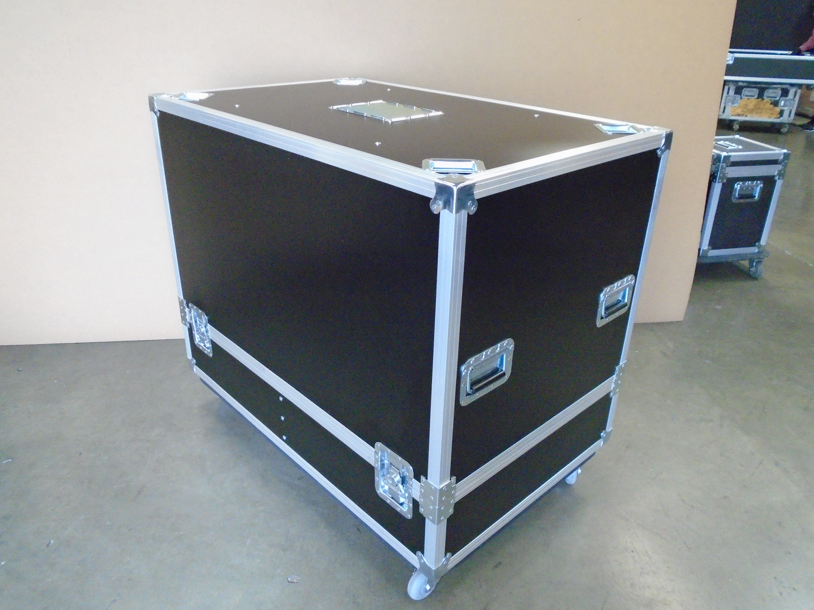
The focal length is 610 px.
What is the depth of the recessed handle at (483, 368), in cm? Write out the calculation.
Opposite edges: (511, 338), (462, 405)
True span ≈ 16.2 cm
Span in pixels = sqrt((511 - 462)^2 + (405 - 338)^2) = 83 px
Distance from the camera = focal length * true span / span in pixels = 610 * 16.2 / 83 = 119.1 cm
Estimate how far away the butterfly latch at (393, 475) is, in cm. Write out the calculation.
Opposite edges: (376, 442), (409, 518)
True span ≈ 18.1 cm
Span in pixels = sqrt((409 - 376)^2 + (518 - 442)^2) = 83 px
Distance from the camera = focal length * true span / span in pixels = 610 * 18.1 / 83 = 133.0 cm
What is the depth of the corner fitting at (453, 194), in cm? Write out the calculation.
Opposite edges: (429, 203), (477, 203)
True span ≈ 7.7 cm
Span in pixels = 477 - 429 = 48 px
Distance from the camera = focal length * true span / span in pixels = 610 * 7.7 / 48 = 97.9 cm
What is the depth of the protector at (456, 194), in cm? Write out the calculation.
Opposite edges: (429, 203), (477, 203)
True span ≈ 7.7 cm
Span in pixels = 477 - 429 = 48 px
Distance from the camera = focal length * true span / span in pixels = 610 * 7.7 / 48 = 97.9 cm
